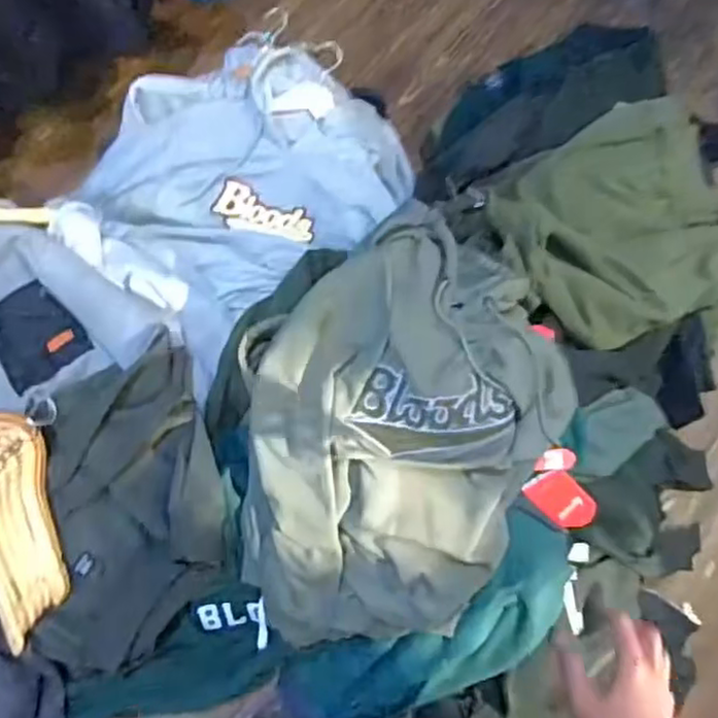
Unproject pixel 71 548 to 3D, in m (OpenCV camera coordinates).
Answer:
(-0.443, 0.287, 1.090)

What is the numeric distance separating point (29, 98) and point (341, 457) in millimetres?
943

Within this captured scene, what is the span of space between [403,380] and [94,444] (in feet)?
1.609

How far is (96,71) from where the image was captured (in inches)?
51.61

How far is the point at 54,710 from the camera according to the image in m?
1.169

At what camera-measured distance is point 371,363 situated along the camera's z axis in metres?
0.932

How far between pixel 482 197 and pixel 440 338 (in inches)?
16.83

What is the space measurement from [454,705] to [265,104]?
108.5 cm

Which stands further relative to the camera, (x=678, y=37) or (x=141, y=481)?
(x=678, y=37)

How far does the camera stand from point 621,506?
43.14 inches

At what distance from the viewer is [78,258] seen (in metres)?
1.082

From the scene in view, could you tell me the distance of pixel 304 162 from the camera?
1.197m

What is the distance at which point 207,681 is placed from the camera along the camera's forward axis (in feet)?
4.121

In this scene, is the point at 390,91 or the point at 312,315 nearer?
the point at 312,315

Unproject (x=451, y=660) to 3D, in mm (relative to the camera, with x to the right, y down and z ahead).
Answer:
(140, 451, 1093)

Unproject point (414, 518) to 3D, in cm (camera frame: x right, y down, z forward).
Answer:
(7.3, 20.6, 92.6)

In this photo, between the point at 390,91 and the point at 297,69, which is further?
the point at 390,91

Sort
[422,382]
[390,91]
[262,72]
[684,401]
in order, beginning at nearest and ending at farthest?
1. [422,382]
2. [262,72]
3. [684,401]
4. [390,91]

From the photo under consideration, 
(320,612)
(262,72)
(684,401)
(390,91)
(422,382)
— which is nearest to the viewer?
(422,382)

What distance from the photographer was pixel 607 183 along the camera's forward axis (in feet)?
3.664

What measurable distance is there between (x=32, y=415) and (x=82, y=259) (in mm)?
254

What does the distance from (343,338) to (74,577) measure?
0.575m

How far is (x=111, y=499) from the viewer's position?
1065 millimetres
